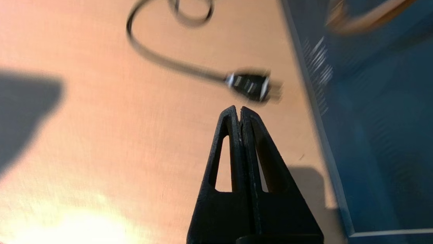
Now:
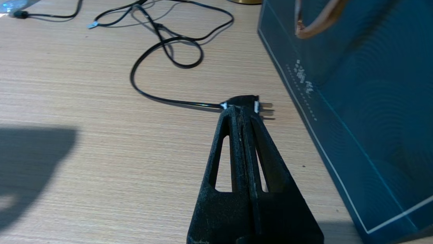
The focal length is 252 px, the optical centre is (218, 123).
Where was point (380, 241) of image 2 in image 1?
out of view
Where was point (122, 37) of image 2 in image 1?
out of view
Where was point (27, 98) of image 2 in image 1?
[3, 32]
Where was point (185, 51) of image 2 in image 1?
[193, 1]
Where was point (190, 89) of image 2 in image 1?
[194, 49]
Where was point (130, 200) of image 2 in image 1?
[119, 170]
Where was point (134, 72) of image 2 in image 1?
[132, 19]
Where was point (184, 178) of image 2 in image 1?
[178, 152]
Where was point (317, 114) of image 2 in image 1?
[330, 104]
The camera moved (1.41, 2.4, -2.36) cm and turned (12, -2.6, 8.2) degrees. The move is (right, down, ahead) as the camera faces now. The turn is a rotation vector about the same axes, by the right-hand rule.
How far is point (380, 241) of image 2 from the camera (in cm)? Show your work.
In image 1: out of view, so can't triangulate
Estimated depth ≈ 18.5 cm
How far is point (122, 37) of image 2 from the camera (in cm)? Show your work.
In image 1: out of view, so can't triangulate
Estimated depth ≈ 38.0 cm
